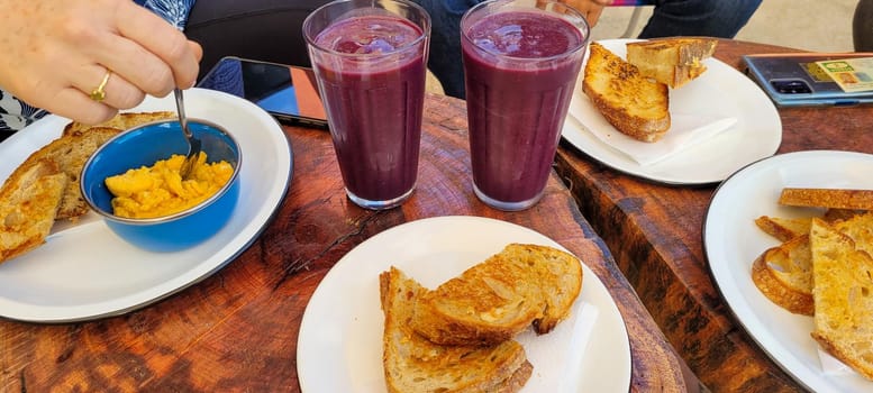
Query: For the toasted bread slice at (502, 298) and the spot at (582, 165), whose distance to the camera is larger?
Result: The spot at (582, 165) is the farther one.
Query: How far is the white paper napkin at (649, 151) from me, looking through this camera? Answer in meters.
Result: Estimated at 0.699 m.
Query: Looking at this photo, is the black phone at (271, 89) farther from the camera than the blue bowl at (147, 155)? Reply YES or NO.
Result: YES
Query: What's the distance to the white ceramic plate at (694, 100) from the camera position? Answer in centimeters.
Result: Looks like 77.7 cm.
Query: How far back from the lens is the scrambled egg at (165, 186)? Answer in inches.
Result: It's 22.4 in away.
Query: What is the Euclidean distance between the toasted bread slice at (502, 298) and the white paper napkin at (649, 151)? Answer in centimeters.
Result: roughly 27.4 cm
